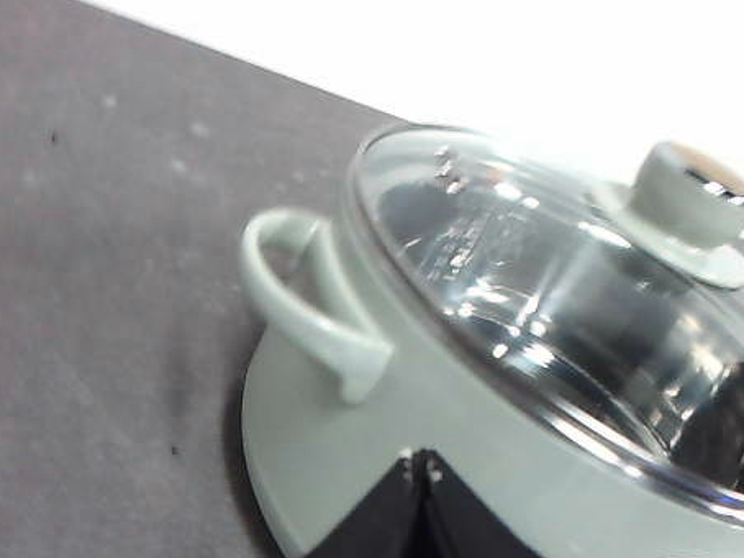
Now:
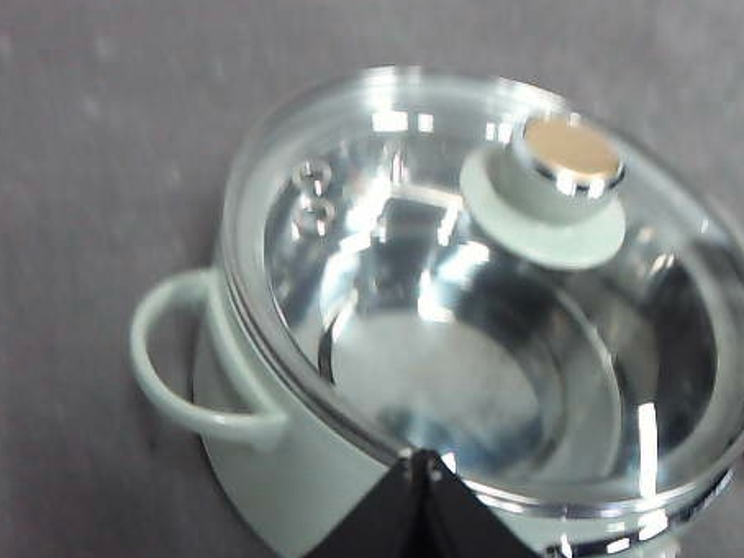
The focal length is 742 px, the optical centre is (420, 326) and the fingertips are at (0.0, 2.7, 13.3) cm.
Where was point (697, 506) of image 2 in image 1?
out of view
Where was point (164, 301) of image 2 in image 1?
[276, 227]
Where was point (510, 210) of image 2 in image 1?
[643, 221]
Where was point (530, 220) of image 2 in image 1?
[662, 231]
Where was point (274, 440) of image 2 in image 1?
[372, 378]
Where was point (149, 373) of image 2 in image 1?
[260, 269]
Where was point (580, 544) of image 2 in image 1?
out of view
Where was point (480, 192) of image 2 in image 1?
[614, 205]
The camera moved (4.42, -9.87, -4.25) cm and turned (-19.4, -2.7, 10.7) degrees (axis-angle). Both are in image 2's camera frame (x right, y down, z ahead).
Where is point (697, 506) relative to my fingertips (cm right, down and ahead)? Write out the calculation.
Same point in image 1: out of view, so can't triangulate
Depth by eye ≈ 27.6 cm
Right of the camera = (x - centre x) · depth / focal length = (697 - 420) · 27.6 / 742 = 10.3 cm
Down from the camera = (y - centre y) · depth / focal length = (506 - 326) · 27.6 / 742 = 6.7 cm
From the fingertips = (right, down, depth) - fingertips = (10.3, 6.7, 27.6) - (0.0, 2.7, 13.3) = (10.3, 4.0, 14.3) cm
If I closed now, would that point be between the fingertips? no
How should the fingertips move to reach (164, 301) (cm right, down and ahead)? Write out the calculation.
Same point in image 1: (276, 227)
Lens distortion: small
Corrected for the turn = (276, 227) rotated by (19.4, 2.7, -10.7) degrees = (257, -18)
Shift in y = -18 - 301 = -319 px
Pixels from centre = -18 - 326 = -344 px
Depth = (focal length · move down - pixels from centre · move ahead) / shift = (742 · (-9.87) - (-344) · (-4.25)) / (-319) = (-7323.54 - 1462) / (-319) = -8785.54 / (-319) = 27.5 cm
Right of the camera = (x - centre x) · depth / focal length = (164 - 420) · 27.5 / 742 = -9.5 cm
Down from the camera = (y - centre y) · depth / focal length = (301 - 326) · 27.5 / 742 = -0.9 cm
From the fingertips = (right, down, depth) - fingertips = (-9.5, -0.9, 27.5) - (0.0, 2.7, 13.3) = (-9.5, -3.6, 14.2) cm
If I closed now, would that point be between the fingertips? no
